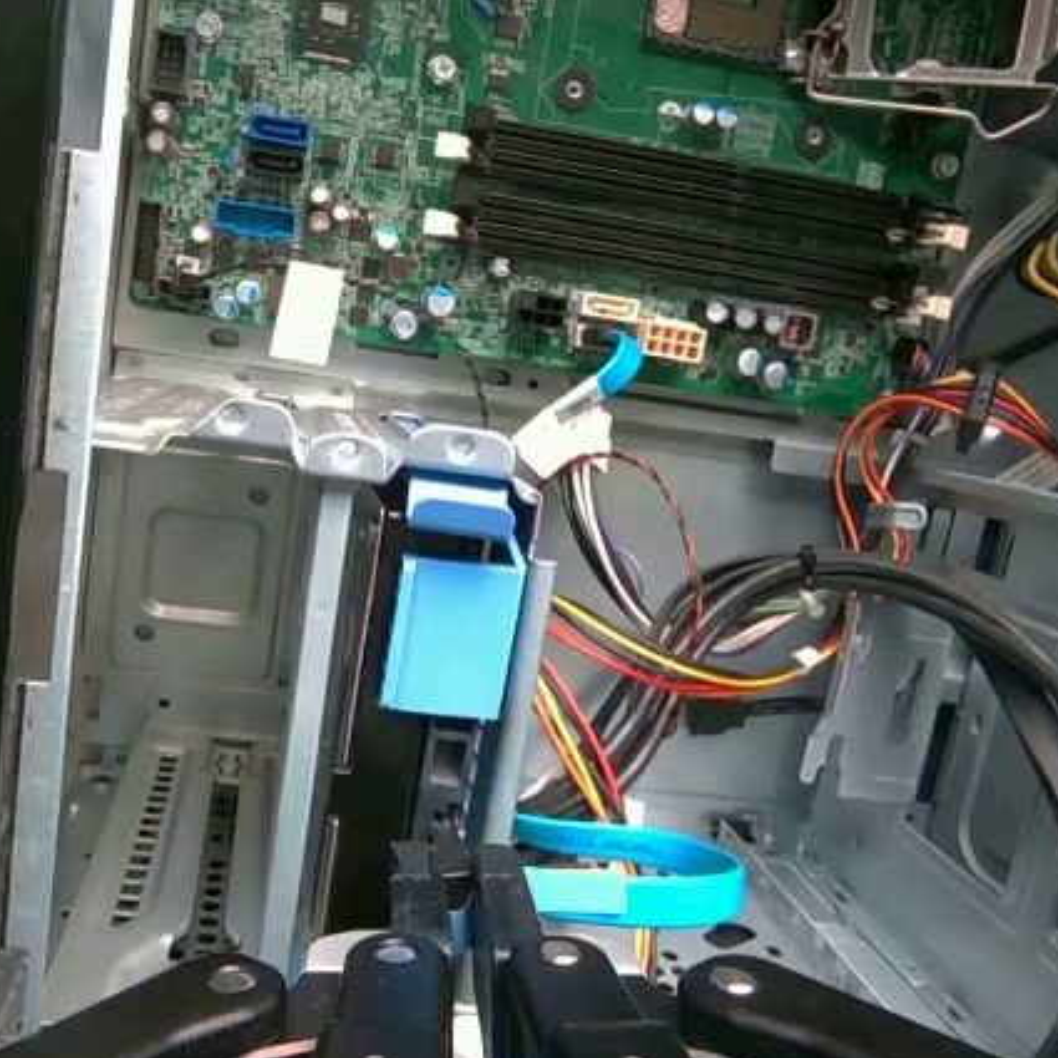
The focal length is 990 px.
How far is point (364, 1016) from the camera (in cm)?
9.7
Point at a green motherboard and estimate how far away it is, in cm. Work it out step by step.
Position in the image: (606, 36)
Edges: (145, 61), (954, 176)
Span in pixels = sqrt((954 - 145)^2 + (176 - 61)^2) = 817 px
True span: about 24.5 cm
Depth = focal length * true span / span in pixels = 990 * 24.5 / 817 = 29.7 cm
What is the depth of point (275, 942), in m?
0.174
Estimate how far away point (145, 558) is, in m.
0.314
